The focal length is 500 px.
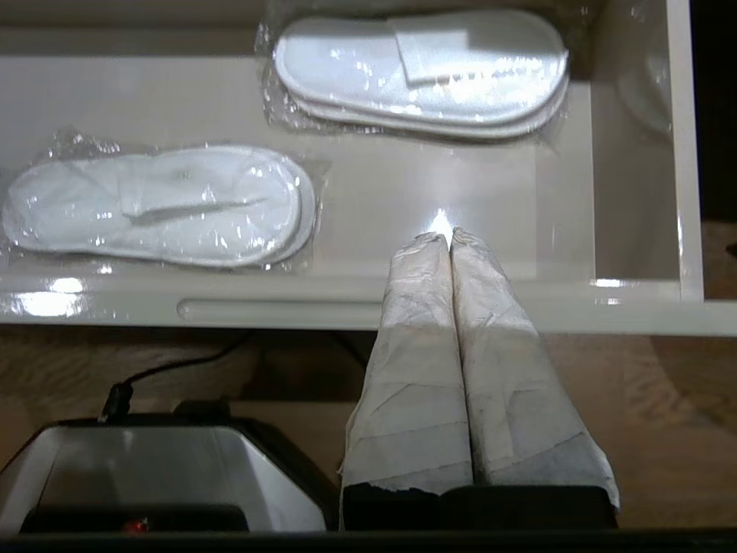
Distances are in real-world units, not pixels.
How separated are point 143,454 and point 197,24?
491mm

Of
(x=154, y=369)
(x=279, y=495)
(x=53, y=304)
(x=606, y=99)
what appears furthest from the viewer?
(x=154, y=369)

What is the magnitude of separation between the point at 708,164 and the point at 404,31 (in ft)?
2.166

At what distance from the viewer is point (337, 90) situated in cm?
47.7

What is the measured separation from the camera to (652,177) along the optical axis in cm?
34.6

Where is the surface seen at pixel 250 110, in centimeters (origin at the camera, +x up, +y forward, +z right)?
(16.8, 51.3, -11.8)

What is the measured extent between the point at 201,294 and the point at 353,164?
25.7cm

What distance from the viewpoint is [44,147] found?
52.4 centimetres

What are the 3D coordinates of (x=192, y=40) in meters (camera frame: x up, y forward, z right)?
(0.244, 0.529, -0.181)

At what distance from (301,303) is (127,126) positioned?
0.364 meters

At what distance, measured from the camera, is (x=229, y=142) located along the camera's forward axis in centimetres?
51.0

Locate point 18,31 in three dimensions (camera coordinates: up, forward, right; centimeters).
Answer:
(25.5, 54.4, -36.3)

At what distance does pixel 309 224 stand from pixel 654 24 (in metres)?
0.321

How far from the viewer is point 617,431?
2.585ft

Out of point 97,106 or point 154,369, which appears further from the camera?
point 154,369

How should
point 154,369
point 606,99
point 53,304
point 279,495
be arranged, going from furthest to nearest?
point 154,369 → point 279,495 → point 606,99 → point 53,304

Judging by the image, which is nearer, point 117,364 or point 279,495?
point 279,495

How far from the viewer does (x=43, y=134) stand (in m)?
0.527

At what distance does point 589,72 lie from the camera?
47.0 centimetres

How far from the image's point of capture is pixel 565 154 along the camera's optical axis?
0.470 m

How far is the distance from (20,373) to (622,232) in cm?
99.2

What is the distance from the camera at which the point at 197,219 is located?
0.462 metres

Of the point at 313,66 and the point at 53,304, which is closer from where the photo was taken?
the point at 53,304
